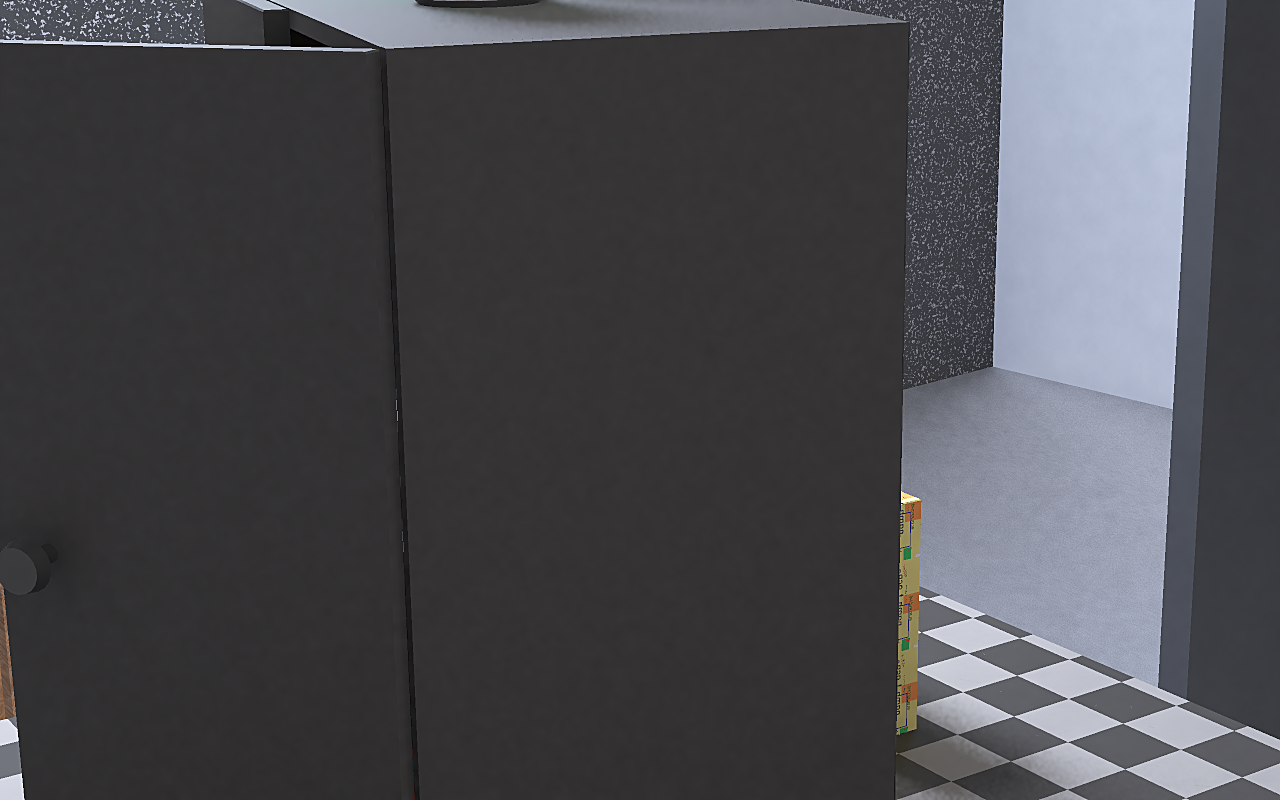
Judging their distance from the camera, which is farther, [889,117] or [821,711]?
[821,711]

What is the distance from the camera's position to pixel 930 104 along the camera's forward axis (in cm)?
458.8

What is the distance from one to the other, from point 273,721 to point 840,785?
11.66 inches

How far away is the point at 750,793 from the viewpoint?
3.623 ft

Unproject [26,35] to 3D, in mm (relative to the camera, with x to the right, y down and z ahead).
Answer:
(-928, -551, 3254)

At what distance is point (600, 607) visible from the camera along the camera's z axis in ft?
3.441

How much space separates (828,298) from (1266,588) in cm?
164.0

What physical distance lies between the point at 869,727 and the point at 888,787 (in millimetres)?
38

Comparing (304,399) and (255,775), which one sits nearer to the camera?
(304,399)

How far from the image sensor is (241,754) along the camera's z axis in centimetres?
105.7

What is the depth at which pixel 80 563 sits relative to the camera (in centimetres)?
106.0

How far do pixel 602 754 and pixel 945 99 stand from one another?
3.702 metres

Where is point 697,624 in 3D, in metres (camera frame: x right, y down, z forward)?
(0.029, 0.112, 1.069)

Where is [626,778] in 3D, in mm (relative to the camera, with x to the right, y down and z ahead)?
(-7, 189, 1077)

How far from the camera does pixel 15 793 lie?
1.375m

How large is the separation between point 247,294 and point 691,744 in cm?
31.8

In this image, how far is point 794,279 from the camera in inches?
40.98

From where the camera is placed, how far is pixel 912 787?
1.365 m

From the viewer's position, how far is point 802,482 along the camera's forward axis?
3.510 feet

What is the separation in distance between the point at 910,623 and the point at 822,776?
1.061ft
